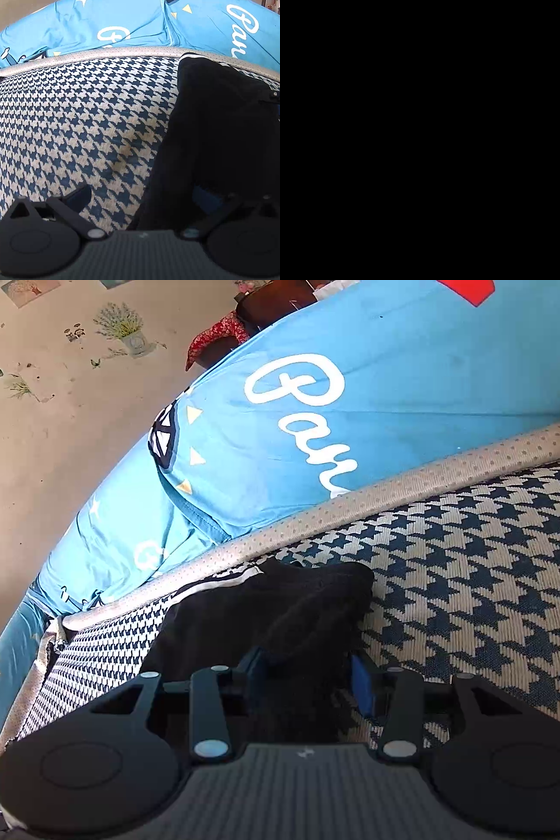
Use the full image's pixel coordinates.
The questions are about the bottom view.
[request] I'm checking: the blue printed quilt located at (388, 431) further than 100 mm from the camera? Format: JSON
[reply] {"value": true}
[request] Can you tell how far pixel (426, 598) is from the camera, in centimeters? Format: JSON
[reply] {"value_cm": 16}
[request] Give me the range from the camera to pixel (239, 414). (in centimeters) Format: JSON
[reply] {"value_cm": 27}
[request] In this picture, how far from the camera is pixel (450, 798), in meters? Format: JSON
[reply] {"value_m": 0.04}
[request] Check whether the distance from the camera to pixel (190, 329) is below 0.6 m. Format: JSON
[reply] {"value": false}
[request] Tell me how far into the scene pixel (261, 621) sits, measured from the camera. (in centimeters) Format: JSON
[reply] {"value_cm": 19}
